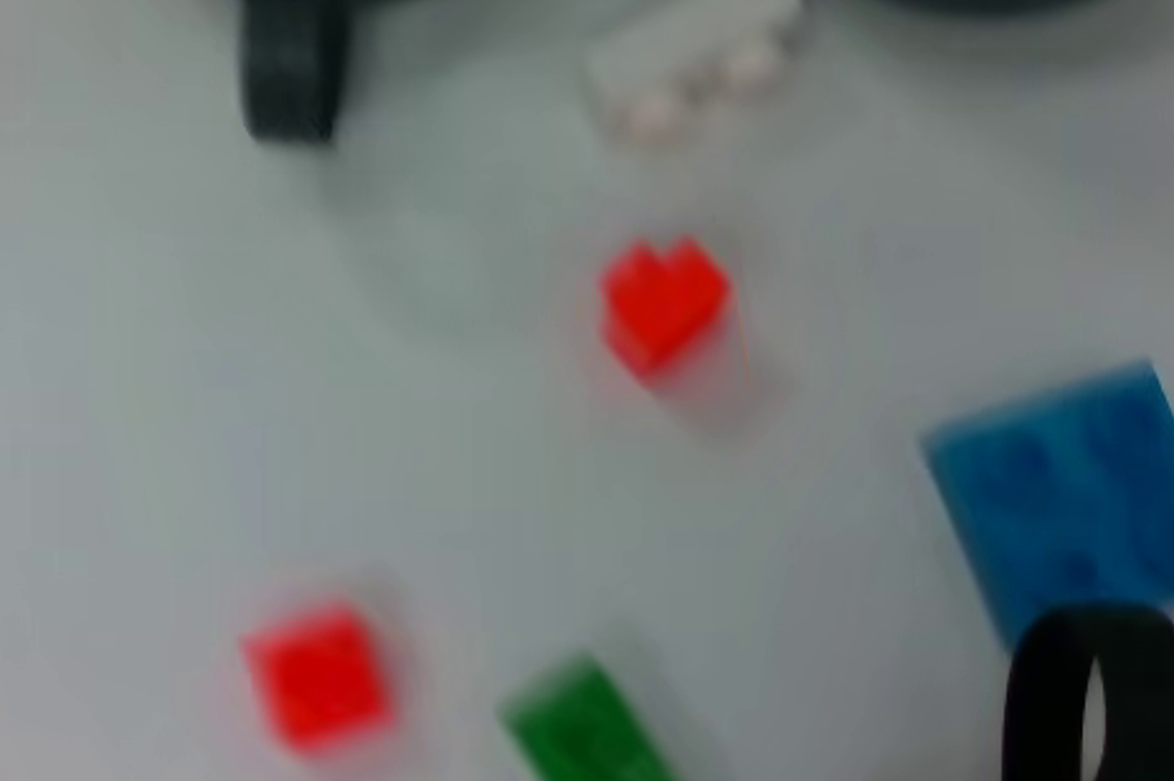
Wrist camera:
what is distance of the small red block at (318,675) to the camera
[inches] around 8.6 inches
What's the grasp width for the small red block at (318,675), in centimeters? around 1.9 centimeters
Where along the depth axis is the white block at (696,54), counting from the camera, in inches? around 9.3 inches
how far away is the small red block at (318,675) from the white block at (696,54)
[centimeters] around 10.9 centimeters
